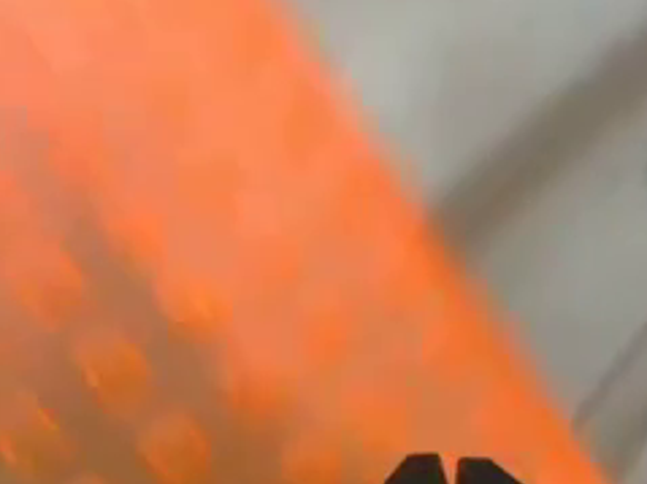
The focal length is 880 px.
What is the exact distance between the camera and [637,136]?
280 mm

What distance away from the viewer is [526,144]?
0.852 ft

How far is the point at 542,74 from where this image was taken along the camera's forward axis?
0.891 ft

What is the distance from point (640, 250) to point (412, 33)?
94 millimetres

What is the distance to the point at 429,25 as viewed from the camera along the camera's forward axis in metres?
0.260

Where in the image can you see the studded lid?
(39,333)

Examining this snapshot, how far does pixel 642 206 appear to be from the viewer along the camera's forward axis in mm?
271

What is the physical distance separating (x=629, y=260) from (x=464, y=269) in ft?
0.200

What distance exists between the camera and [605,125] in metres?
0.275

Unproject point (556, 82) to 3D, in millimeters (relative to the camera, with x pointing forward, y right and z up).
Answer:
(273, 72, 49)

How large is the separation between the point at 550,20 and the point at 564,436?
0.132 m

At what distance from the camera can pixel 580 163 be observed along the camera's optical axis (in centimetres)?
26.6

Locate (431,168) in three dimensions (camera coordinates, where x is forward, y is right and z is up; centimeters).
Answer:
(24.2, 3.0, 1.9)

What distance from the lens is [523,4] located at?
279 millimetres

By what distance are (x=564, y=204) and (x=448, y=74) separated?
0.051 meters
